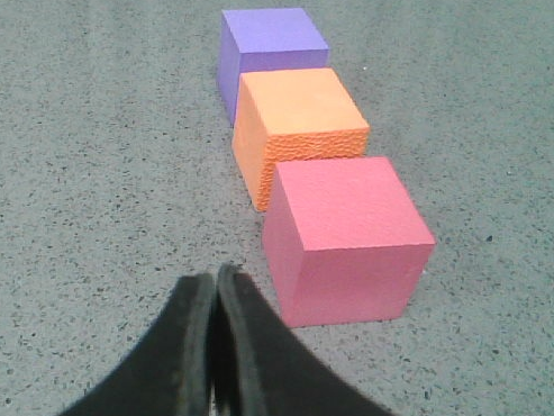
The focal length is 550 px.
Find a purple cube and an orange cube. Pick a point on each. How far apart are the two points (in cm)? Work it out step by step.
Purple cube: at (261, 39), depth ≈ 36.9 cm
Orange cube: at (296, 112), depth ≈ 30.7 cm
Gap across the image ≈ 5.8 cm
Depth gap = 36.9 - 30.7 = 6.2 cm
Distance = √(gap across the image² + depth gap²) = √(5.8² + 6.2²) = 8.5 cm
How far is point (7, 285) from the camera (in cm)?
28.2
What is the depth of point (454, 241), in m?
0.322
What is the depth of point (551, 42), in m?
0.518
